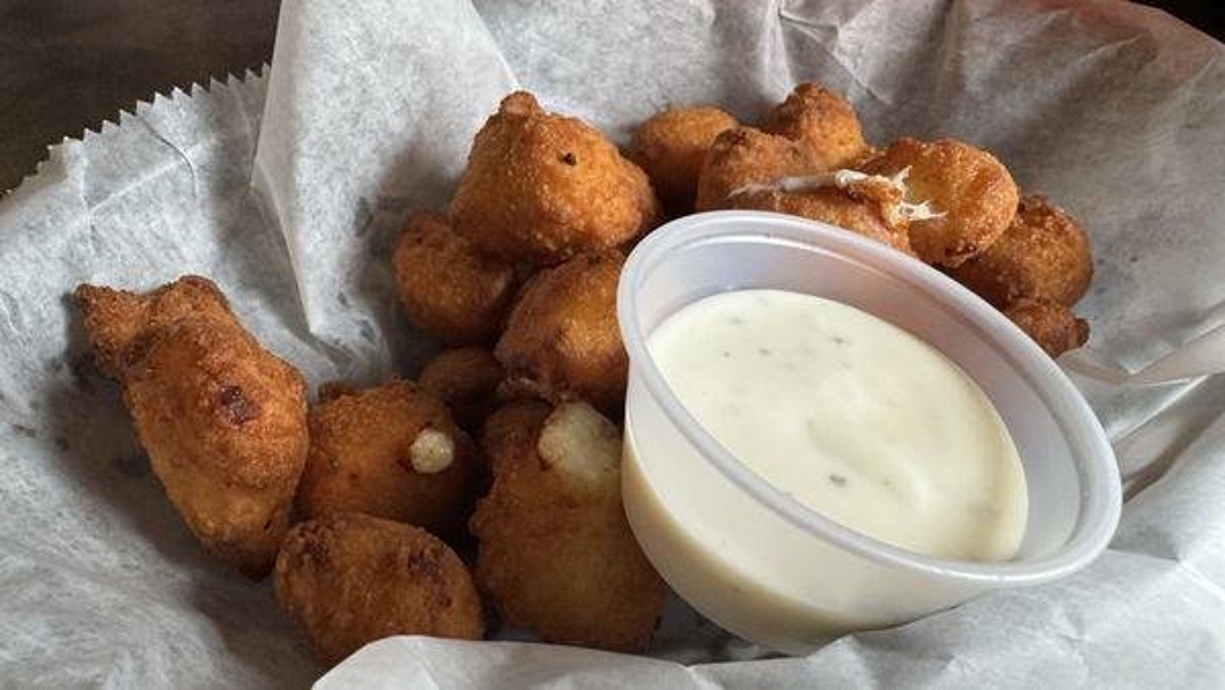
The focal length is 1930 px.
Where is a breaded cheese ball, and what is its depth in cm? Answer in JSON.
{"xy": [207, 411], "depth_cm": 25.5}
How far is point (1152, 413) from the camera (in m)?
0.29
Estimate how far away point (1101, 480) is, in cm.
24.6
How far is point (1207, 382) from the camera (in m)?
0.28
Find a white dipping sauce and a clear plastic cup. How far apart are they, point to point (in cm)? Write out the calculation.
White dipping sauce: at (848, 421), depth ~ 25.2 cm
Clear plastic cup: at (785, 537), depth ~ 23.6 cm
Offset in the image plane ~ 1.7 cm
Depth offset = 25.2 - 23.6 = 1.6 cm
Straight-line distance = sqrt(offset in the image plane**2 + depth offset**2) = sqrt(1.7**2 + 1.6**2) = 2.3 cm
